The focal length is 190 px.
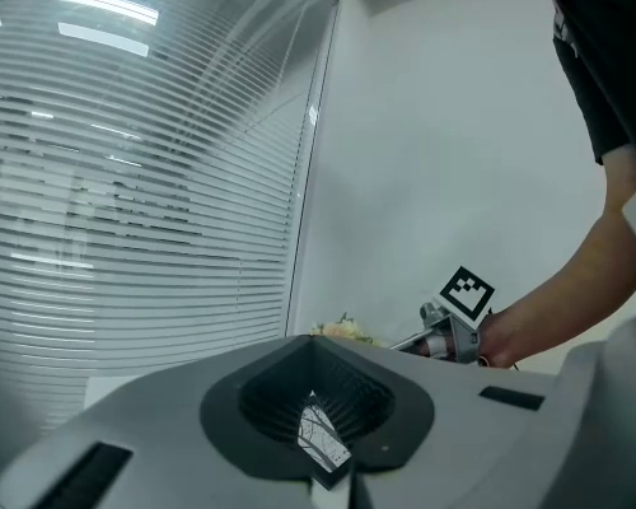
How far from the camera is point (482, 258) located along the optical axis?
401 mm

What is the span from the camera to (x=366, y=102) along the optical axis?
556mm

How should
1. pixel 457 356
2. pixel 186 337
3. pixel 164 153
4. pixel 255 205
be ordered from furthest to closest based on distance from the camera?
1. pixel 255 205
2. pixel 186 337
3. pixel 164 153
4. pixel 457 356

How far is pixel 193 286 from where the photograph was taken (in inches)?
15.17

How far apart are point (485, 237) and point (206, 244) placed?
68.2 centimetres

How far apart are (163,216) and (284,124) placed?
0.45 metres

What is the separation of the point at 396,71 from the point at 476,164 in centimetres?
47.3

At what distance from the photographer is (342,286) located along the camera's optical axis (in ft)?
1.88

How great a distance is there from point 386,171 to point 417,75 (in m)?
0.42

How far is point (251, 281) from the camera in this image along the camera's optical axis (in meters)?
0.51

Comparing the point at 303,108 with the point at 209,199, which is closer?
the point at 209,199

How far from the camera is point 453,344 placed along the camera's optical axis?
18.0 cm

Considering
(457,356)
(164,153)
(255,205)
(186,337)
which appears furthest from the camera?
(255,205)

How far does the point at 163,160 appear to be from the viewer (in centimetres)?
30.0

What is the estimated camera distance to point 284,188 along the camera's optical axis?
56.6 cm

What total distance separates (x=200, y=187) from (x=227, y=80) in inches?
11.95

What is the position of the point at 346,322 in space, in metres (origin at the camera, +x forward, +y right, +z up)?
(0.561, 0.086, -0.205)

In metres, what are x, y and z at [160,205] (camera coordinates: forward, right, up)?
(0.315, -0.316, 0.094)

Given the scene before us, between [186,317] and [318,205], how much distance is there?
49.1 centimetres

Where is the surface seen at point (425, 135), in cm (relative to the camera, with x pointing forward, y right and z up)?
(47.0, 32.5, 35.4)

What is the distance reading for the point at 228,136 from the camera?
0.40 meters

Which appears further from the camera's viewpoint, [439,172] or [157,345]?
[439,172]

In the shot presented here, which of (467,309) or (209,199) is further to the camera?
(209,199)
